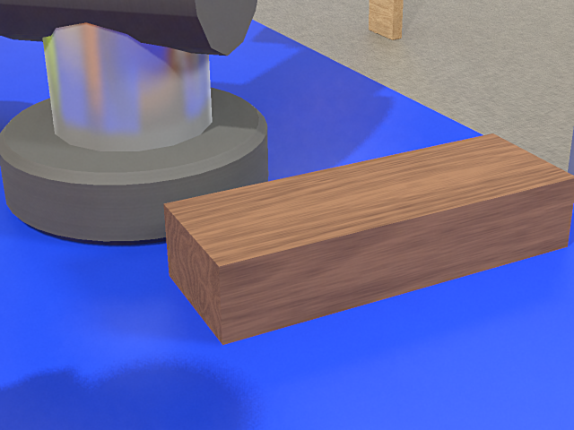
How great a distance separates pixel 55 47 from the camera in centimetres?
41.0

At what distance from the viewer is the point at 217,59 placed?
659 mm

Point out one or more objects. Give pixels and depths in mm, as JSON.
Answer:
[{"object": "block", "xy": [362, 232], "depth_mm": 353}]

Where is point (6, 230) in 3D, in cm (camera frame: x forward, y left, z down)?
(42.8, 12.8, 0.7)

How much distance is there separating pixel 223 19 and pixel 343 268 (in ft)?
0.407

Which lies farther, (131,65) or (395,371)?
(131,65)

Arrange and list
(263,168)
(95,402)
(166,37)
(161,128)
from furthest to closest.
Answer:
(263,168) → (161,128) → (166,37) → (95,402)

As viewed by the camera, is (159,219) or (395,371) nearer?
(395,371)

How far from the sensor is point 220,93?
19.22 inches

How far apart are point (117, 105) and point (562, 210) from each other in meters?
0.197

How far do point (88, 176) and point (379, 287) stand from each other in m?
0.133

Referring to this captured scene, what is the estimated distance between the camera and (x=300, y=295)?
0.351 meters

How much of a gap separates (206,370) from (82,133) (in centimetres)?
14.3

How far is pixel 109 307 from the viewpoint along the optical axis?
36.8 centimetres

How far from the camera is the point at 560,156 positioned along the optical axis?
245.6 cm

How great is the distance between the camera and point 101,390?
1.052ft

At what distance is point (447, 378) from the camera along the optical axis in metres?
0.325

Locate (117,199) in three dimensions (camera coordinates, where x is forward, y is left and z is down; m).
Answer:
(0.400, 0.072, -0.007)
